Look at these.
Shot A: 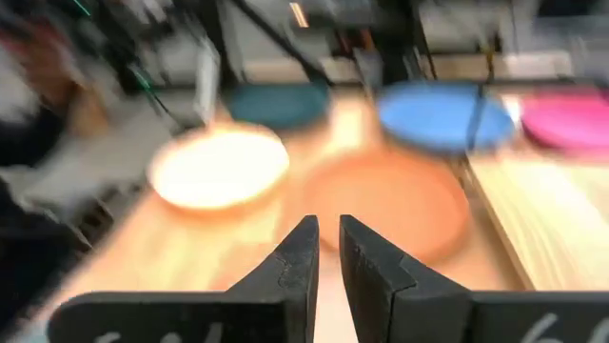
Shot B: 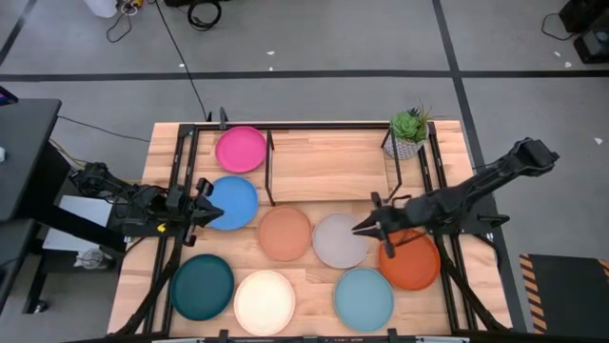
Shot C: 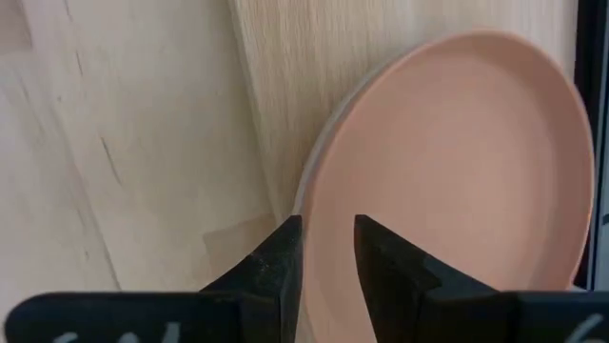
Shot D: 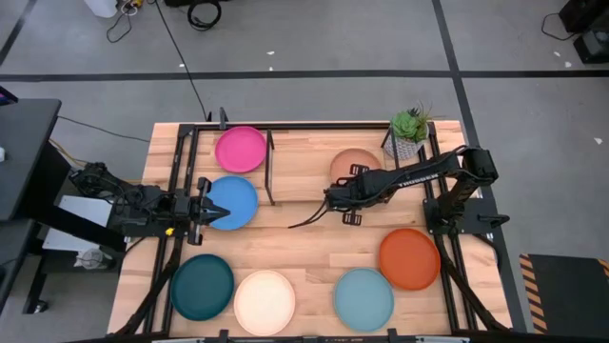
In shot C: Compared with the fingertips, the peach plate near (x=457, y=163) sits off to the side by 3 inches right.
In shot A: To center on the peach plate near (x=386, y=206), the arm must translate right.
